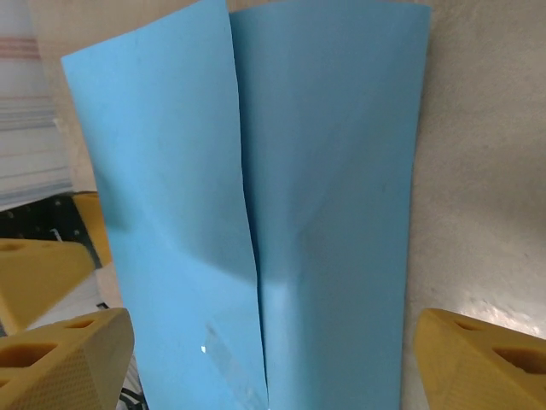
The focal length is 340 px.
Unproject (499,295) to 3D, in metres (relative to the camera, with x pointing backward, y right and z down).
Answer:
(-0.115, 0.079, 0.032)

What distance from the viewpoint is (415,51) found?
0.102 m

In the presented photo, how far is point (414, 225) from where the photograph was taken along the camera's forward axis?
0.131m

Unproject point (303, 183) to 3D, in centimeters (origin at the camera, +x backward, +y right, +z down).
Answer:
(-9.2, 0.9, -0.5)

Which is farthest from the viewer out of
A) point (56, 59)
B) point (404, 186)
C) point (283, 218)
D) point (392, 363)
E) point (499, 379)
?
point (56, 59)

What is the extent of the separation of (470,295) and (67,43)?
46.6cm

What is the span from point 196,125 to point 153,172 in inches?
1.29

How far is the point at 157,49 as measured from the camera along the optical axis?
0.333 feet

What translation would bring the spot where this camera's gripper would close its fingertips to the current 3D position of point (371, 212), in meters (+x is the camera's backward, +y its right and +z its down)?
(-0.015, 0.032, -0.031)

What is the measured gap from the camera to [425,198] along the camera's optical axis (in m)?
0.125

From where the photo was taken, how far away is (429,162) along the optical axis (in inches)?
4.76

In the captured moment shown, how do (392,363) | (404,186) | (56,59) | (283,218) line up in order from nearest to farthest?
1. (283,218)
2. (404,186)
3. (392,363)
4. (56,59)

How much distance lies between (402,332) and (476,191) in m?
0.066

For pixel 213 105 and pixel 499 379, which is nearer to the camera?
pixel 499 379

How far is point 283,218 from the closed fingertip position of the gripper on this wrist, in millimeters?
30

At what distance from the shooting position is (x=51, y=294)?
0.143m

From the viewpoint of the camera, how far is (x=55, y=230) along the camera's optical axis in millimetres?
244

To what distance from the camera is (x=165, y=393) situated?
0.600 ft

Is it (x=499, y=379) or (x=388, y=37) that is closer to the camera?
(x=499, y=379)

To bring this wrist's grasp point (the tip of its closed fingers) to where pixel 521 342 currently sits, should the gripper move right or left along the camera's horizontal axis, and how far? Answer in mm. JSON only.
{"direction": "right", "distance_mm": 53}

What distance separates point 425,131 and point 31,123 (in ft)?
2.048

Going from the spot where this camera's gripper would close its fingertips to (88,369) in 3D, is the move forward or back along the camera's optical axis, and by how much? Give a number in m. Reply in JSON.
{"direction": "back", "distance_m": 0.020}

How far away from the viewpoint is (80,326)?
81mm

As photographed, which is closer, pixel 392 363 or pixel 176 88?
pixel 176 88

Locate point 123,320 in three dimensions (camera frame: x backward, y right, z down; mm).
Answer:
(-90, -40, 32)

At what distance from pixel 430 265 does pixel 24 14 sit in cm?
65.9
